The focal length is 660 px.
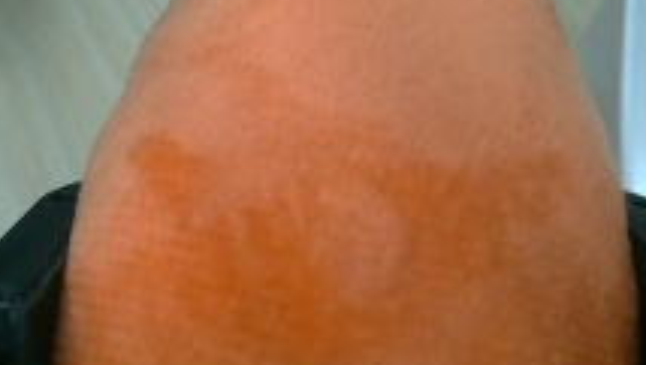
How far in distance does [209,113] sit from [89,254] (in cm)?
1.9

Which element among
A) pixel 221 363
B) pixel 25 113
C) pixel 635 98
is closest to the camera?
pixel 221 363

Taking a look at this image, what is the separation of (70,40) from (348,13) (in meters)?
0.297

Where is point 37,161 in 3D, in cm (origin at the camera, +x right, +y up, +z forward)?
(-13.4, 1.0, 29.9)

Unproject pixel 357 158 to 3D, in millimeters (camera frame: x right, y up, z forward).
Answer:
(3, 2, 64)

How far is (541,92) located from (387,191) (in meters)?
0.024

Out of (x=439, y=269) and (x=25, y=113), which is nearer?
(x=439, y=269)

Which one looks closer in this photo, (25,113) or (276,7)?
(276,7)

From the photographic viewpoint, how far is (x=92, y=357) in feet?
0.212

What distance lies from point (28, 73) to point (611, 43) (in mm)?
266

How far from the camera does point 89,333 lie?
0.065 meters

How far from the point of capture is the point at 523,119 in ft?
0.236

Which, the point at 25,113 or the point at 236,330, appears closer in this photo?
the point at 236,330

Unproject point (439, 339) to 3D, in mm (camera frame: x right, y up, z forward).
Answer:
(11, -15, 63)

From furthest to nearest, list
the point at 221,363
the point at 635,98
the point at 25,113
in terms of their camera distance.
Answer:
the point at 25,113 → the point at 635,98 → the point at 221,363

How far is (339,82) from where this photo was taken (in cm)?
6.6

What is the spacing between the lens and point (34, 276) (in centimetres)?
6.9

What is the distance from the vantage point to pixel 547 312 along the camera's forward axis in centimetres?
6.8

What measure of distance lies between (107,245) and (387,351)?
3.0 cm

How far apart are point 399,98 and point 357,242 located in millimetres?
16

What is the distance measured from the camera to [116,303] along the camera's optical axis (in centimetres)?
6.4

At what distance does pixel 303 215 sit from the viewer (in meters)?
0.062

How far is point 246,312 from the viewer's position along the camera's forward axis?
6.1 centimetres
